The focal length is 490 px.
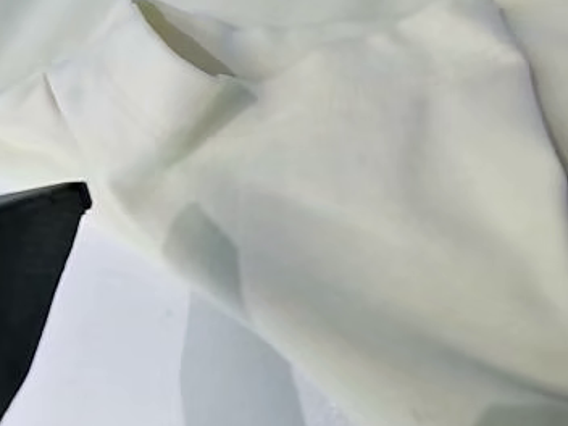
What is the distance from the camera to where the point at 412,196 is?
93 millimetres

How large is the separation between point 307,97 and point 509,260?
0.06 metres

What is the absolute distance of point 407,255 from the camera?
8.9cm

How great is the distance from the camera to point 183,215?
0.374ft

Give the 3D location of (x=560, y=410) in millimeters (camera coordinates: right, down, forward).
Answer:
(43, 31, 72)

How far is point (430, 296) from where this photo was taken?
0.09 m

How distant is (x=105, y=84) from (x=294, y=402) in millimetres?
101

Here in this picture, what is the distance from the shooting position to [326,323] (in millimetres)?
90

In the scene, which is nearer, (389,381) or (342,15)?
(389,381)

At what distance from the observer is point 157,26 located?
0.484ft

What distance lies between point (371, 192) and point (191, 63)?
7.7cm

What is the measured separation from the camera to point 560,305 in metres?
0.07

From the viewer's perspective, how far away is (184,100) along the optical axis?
126 mm

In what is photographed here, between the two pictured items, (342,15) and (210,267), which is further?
(342,15)

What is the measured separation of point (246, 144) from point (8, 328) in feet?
0.18

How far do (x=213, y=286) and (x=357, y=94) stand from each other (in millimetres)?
51

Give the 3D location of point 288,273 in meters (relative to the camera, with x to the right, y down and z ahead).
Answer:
(0.001, 0.012, 0.097)

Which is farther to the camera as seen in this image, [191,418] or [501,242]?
[191,418]

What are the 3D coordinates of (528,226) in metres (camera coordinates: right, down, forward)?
(0.043, 0.003, 0.082)

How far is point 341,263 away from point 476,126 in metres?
0.04

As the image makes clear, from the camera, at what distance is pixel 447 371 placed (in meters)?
0.08
